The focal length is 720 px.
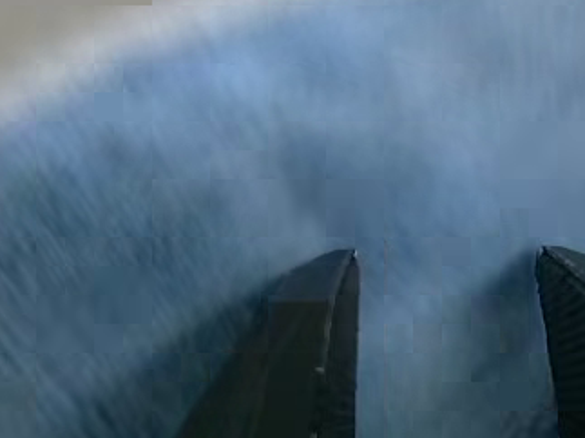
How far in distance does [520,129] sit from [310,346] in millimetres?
64

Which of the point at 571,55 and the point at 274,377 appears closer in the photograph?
the point at 274,377

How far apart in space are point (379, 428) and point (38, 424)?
0.137 feet

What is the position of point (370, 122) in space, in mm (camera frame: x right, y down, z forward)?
(13, -16, 115)

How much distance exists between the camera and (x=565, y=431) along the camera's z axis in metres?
0.078

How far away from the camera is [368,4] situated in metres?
0.122

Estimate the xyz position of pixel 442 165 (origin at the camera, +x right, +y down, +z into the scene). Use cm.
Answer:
(2.4, -0.9, 11.3)

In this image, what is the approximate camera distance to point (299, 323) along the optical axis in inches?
3.01

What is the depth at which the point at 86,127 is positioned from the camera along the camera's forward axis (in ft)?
0.346

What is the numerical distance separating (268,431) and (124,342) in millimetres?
33

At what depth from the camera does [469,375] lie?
97mm

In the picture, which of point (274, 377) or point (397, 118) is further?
point (397, 118)

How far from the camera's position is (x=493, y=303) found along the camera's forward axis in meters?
0.103

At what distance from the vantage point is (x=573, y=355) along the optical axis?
79 millimetres

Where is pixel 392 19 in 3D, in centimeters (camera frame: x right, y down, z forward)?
(1.7, -3.5, 12.1)

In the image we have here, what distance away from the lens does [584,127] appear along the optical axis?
4.61 inches

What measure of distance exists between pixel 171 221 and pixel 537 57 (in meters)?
0.069

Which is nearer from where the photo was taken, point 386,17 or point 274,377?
point 274,377

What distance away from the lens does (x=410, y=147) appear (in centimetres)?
11.4

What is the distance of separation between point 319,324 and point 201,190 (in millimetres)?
35

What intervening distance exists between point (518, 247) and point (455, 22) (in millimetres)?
43
